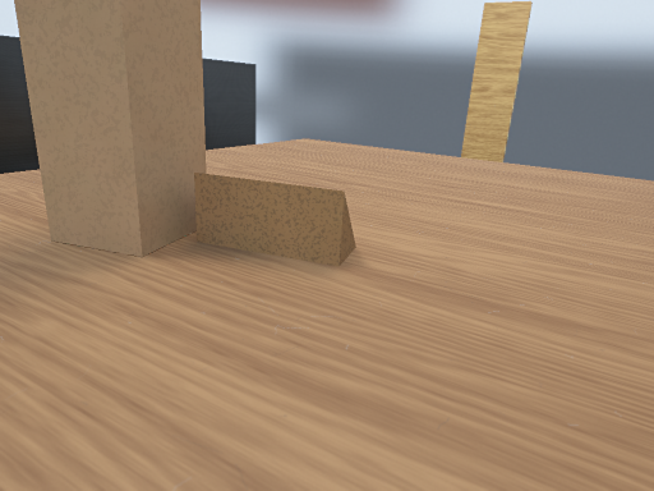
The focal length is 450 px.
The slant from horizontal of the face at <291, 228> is 90°.
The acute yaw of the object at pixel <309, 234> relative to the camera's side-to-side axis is 19°.
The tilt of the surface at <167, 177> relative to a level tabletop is 90°.
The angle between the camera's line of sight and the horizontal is 19°.
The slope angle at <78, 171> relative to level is 90°.
